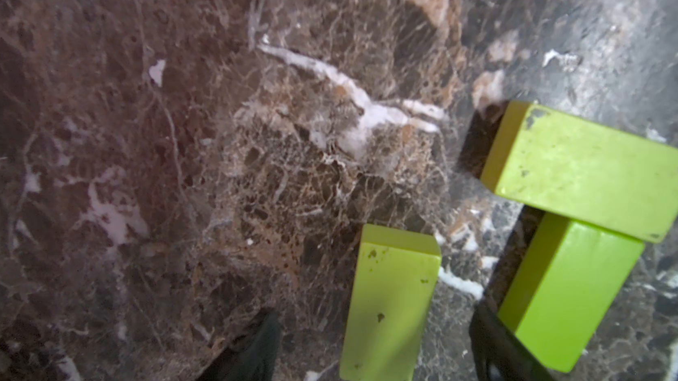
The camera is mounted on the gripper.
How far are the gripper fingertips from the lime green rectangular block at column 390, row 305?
1.0 cm
